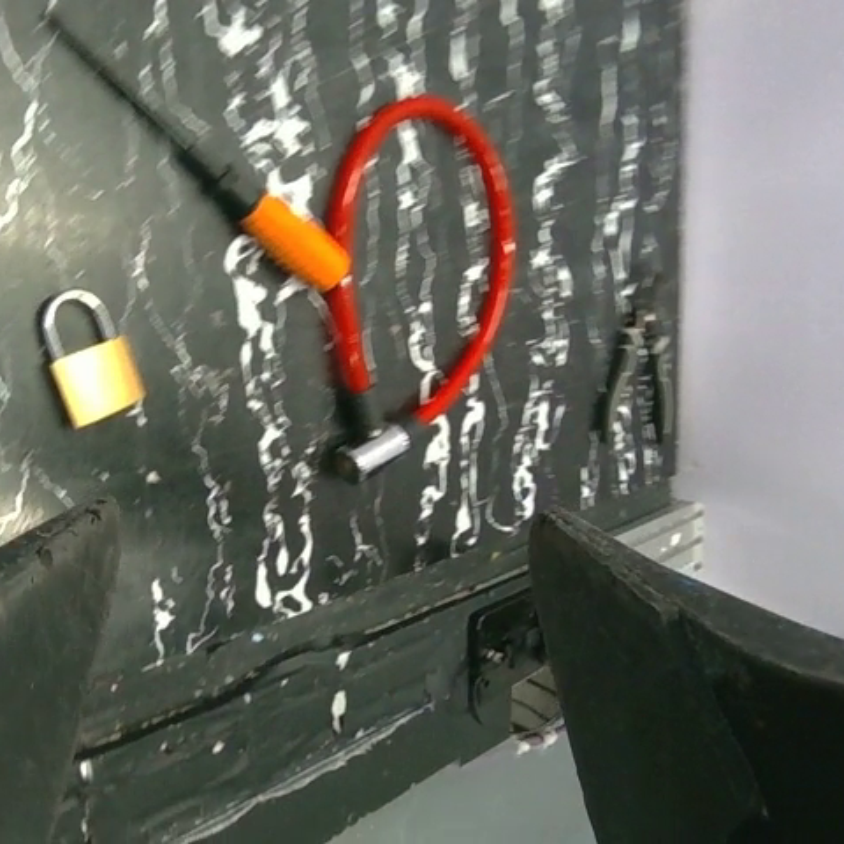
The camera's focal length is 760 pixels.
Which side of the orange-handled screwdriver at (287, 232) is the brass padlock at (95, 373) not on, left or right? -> right
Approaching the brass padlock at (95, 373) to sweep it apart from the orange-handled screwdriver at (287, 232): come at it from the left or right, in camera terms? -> right
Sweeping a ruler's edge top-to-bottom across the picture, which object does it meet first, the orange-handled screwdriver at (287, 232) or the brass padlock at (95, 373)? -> the orange-handled screwdriver
